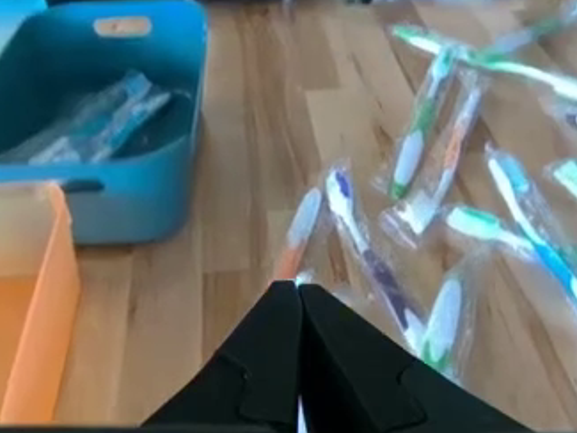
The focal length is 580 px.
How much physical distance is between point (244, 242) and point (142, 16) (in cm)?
21.4

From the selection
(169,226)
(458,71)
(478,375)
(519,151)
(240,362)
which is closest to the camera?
(240,362)

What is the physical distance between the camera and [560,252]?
349mm

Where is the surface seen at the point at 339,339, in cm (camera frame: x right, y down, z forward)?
(0.7, 1.7, 8.1)

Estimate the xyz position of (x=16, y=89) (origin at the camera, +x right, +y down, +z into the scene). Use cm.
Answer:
(-20.0, -9.3, 40.8)

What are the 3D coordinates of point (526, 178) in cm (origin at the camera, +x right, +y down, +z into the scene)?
(15.8, -2.5, 39.7)

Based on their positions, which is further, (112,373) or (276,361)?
(112,373)

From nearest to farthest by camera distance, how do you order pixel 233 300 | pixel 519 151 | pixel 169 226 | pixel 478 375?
pixel 478 375, pixel 233 300, pixel 169 226, pixel 519 151

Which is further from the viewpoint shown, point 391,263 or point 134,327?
point 391,263

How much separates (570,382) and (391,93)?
272mm

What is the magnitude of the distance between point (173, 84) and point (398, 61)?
0.664ft

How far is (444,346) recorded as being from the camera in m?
0.304

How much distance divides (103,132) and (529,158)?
0.301 meters

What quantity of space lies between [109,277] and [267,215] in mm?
111

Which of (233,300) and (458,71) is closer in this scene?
(233,300)

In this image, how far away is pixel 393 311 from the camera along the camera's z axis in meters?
0.323

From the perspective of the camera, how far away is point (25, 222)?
1.064 feet

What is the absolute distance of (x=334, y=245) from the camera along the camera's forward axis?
14.26 inches

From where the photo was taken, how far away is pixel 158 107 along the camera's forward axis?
1.501 ft

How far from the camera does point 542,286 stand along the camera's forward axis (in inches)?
13.36

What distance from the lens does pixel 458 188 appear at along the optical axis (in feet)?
1.307

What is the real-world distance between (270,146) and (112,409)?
22.9 cm

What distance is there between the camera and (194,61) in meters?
0.467
